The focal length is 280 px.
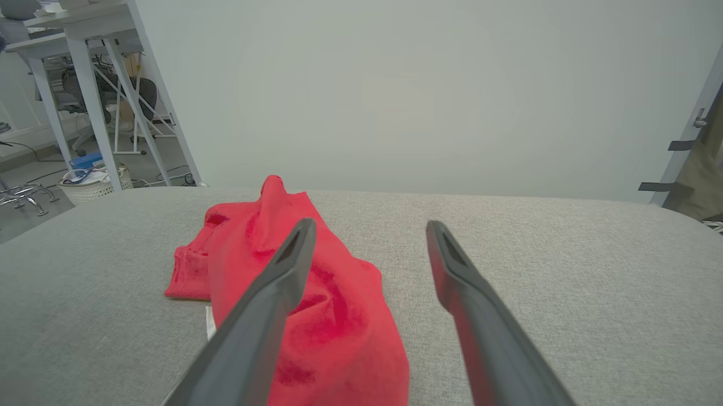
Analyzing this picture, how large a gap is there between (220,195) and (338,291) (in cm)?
39.6

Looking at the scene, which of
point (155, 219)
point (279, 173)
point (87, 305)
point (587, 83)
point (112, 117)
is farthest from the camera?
point (112, 117)

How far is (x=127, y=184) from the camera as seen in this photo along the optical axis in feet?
4.496

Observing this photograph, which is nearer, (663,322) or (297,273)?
(297,273)

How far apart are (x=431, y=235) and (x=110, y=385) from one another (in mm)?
276

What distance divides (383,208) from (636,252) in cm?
29.5

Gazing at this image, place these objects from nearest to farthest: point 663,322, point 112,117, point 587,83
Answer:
point 663,322 < point 587,83 < point 112,117

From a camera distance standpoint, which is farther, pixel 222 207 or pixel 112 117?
pixel 112 117

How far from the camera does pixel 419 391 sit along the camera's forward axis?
18.6 centimetres

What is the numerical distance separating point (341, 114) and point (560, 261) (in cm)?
51.6

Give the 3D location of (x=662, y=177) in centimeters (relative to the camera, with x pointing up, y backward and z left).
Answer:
(5.4, -55.9, -64.4)

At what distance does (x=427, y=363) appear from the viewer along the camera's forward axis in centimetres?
20.1

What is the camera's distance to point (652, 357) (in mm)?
191

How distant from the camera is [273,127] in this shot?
0.704m

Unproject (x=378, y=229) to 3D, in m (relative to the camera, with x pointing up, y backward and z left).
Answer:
(-0.035, -0.353, -0.023)

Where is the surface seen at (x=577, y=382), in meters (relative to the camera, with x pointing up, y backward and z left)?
(-0.123, -0.182, -0.149)

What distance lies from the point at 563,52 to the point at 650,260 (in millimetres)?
400

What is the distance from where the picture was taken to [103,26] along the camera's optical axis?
84.4cm

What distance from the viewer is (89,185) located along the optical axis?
1241 mm

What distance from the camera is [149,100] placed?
2.332 metres

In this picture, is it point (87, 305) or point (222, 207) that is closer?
point (87, 305)

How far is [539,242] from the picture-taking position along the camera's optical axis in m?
0.313

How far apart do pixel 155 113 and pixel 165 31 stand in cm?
227.3
